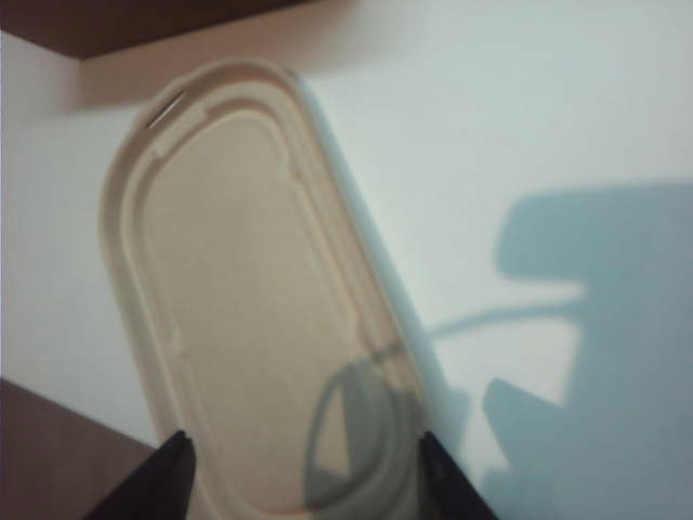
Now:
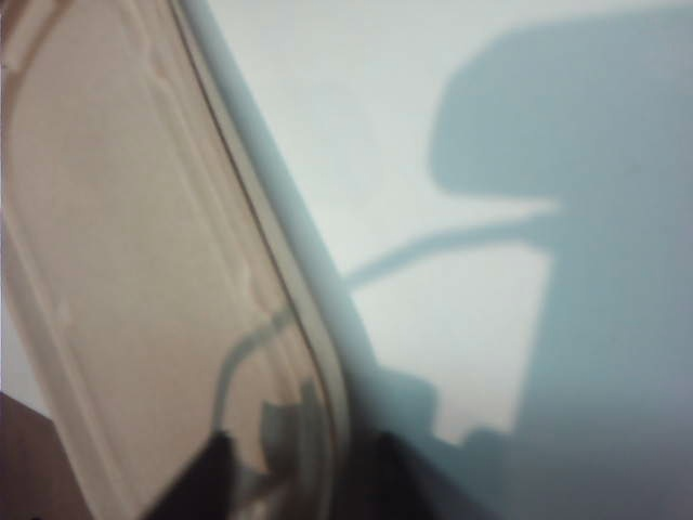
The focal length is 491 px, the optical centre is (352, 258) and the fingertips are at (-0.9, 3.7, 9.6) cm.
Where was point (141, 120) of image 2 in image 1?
[276, 203]
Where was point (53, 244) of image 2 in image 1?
[175, 285]
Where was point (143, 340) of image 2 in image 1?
[252, 368]
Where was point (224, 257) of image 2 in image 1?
[337, 309]
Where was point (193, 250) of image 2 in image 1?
[310, 303]
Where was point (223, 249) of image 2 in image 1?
[336, 302]
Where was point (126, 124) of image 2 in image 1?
[261, 204]
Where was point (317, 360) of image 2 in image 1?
[417, 380]
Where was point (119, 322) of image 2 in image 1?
[232, 349]
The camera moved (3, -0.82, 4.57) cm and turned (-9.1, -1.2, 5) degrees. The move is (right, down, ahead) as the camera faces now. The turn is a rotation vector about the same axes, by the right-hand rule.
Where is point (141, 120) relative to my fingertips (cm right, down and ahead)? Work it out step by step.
In image 1: (276, 203)
Lens distortion: small
Without the rotation = (276, 203) rotated by (9.1, 1.2, -5) degrees = (276, 129)
Parallax in x = 276 - 141 = 135 px
Pixels from centre = 276 - 352 = -76 px
Depth = (focal length * move right - pixels from centre * move ahead) / parallax = (491 * 3 - (-76) * 4.57) / 135 = (1473 - (-347.32)) / 135 = 1820.32 / 135 = 13.5 cm
Right of the camera = (x - centre x) * depth / focal length = (141 - 352) * 13.5 / 491 = -5.8 cm
Down from the camera = (y - centre y) * depth / focal length = (120 - 258) * 13.5 / 491 = -3.8 cm
Offset = (right, down, depth) - fingertips = (-5.8, -3.8, 13.5) - (-0.9, 3.7, 9.6) = (-4.9, -7.5, 3.9) cm
Between the fingers? no
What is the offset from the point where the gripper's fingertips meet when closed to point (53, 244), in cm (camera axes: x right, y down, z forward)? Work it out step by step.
In image 1: (175, 285)
Lens distortion: small
Without the rotation = (175, 285) rotated by (9.1, 1.2, -5) degrees = (186, 222)
Parallax in x = 186 - 53 = 133 px
Pixels from centre = 186 - 352 = -166 px
Depth = (focal length * move right - pixels from centre * move ahead) / parallax = (491 * 3 - (-166) * 4.57) / 133 = (1473 - (-758.62)) / 133 = 2231.62 / 133 = 16.8 cm
Right of the camera = (x - centre x) * depth / focal length = (53 - 352) * 16.8 / 491 = -10.2 cm
Down from the camera = (y - centre y) * depth / focal length = (244 - 258) * 16.8 / 491 = -0.5 cm
Offset = (right, down, depth) - fingertips = (-10.2, -0.5, 16.8) - (-0.9, 3.7, 9.6) = (-9.3, -4.2, 7.2) cm
Between the fingers? no
